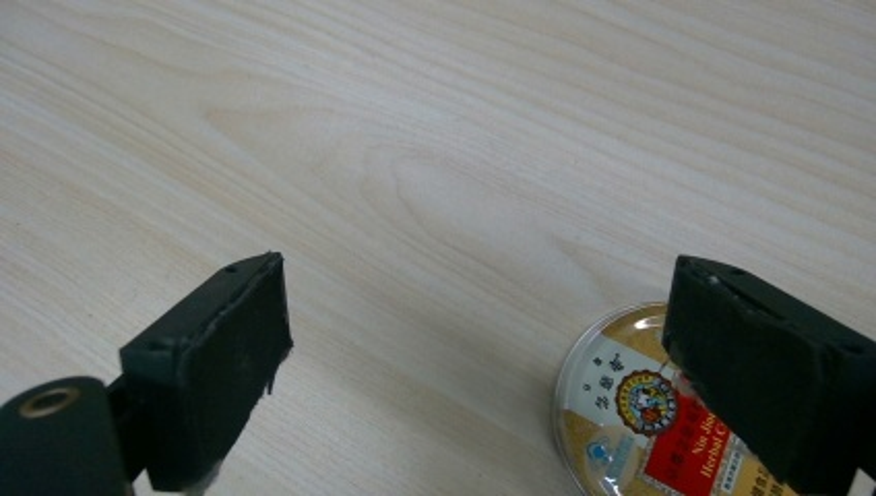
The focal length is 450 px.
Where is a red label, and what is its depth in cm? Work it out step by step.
Position in the image: (682, 466)
Edge pixels: (662, 434), (720, 460)
Apparent span = √((720 - 662)² + (460 - 434)²) = 64 px
Physical span ≈ 1.7 cm
Distance = focal length × physical span / apparent span = 450 × 1.7 / 64 = 12.0 cm
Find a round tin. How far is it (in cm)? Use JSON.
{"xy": [643, 441], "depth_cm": 12.8}
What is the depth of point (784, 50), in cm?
18.7
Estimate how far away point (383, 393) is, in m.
0.158
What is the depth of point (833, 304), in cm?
15.8
